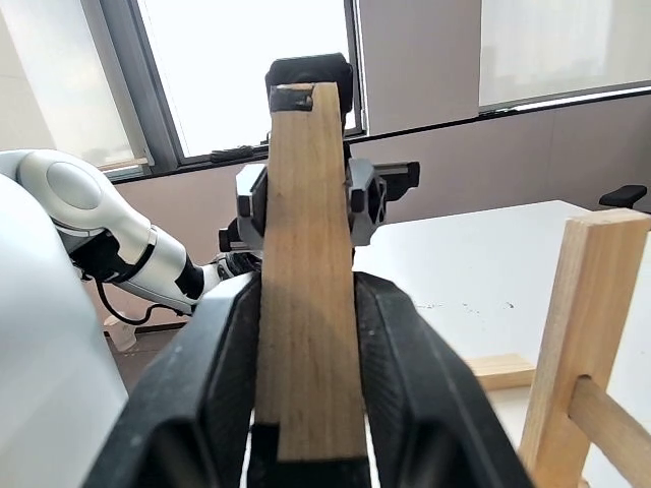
Query: Is the camera closer to the spot at pixel <612, 236> than to the spot at pixel <359, 352>? Reply YES or NO.
Result: NO.
Query: distance camera the spot at pixel <489, 256>
Report lengths in inches.
Result: ~23.5 inches.
Query: distance from camera to the spot at pixel <616, 427> in inches?
Result: ~5.9 inches.
Query: Find the real distance, not the image one, between the spot at pixel <277, 107> and the spot at pixel <489, 256>. Report lengths in inches.
Result: ~22.8 inches.
